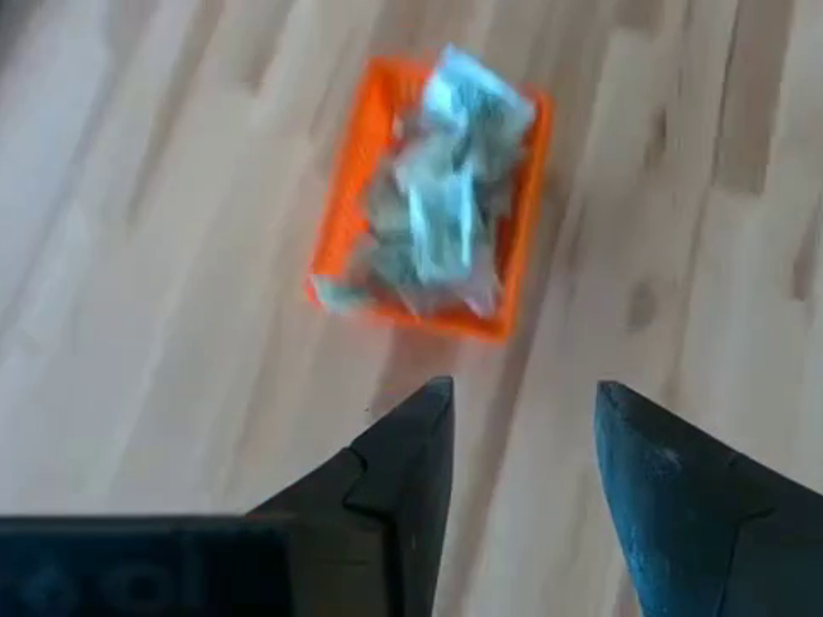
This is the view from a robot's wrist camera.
Left or right: which way must the jaws travel to line up with the orange bin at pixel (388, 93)?
Options: left | right
-> left
How far ahead of your fingertips is the orange bin, counting only the way the gripper faces?
Options: 256 millimetres | 122 millimetres | 58 millimetres
-> 256 millimetres
